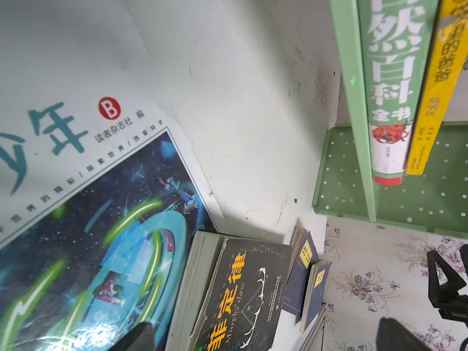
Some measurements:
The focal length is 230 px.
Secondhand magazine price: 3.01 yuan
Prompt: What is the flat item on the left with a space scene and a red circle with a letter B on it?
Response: A magazine

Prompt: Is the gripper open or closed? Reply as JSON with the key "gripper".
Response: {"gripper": "open"}

Prompt: How far would the fingers have to move in a straight line to touch the spot at 50,211 in inches? Number only.
Response: 4.5

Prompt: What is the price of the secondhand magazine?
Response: The secondhand magazine costs 3.01 yuan.

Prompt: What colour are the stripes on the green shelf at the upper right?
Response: The green shelf doesn't have stripes; it has small white dots.

